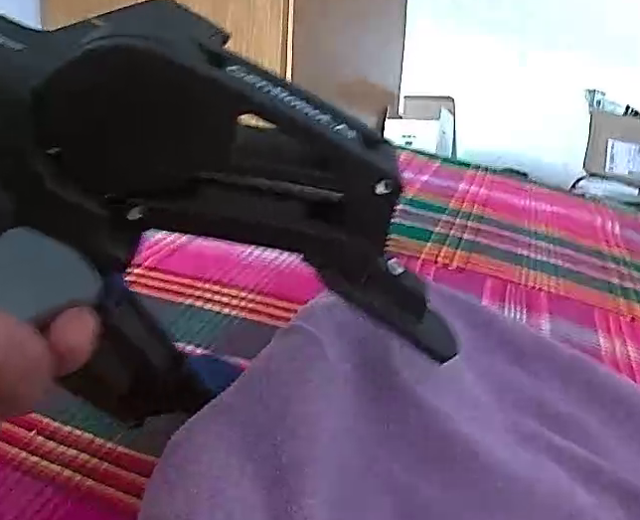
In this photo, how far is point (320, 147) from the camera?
0.15 meters

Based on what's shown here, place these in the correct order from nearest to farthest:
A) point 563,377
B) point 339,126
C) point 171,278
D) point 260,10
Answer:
point 339,126
point 563,377
point 171,278
point 260,10

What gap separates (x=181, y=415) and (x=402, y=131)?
1.45 m

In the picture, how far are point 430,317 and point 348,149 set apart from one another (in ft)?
0.22

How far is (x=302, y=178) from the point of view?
159mm

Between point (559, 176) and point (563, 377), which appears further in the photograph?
point (559, 176)

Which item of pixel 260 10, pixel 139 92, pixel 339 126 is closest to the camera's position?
pixel 139 92

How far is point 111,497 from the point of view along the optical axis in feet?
0.64

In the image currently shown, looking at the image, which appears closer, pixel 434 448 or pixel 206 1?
pixel 434 448

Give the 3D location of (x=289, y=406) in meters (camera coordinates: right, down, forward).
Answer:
(-0.009, 0.044, 0.181)

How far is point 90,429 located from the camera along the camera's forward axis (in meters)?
0.23

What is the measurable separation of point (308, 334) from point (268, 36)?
1115 mm

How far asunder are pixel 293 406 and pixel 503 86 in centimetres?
153.7

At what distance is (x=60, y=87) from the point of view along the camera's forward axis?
4.66 inches

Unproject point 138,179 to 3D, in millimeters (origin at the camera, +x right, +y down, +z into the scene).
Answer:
(-40, -19, 134)

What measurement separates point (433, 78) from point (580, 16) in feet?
1.49

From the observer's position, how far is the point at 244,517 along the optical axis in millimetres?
139

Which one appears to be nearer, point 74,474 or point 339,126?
point 339,126

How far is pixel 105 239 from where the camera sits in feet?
0.44

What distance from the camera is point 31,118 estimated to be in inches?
4.70

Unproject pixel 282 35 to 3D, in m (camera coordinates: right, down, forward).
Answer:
(-0.060, -0.466, 1.195)

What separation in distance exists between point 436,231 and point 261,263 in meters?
0.16

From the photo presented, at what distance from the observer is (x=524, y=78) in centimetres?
150.1
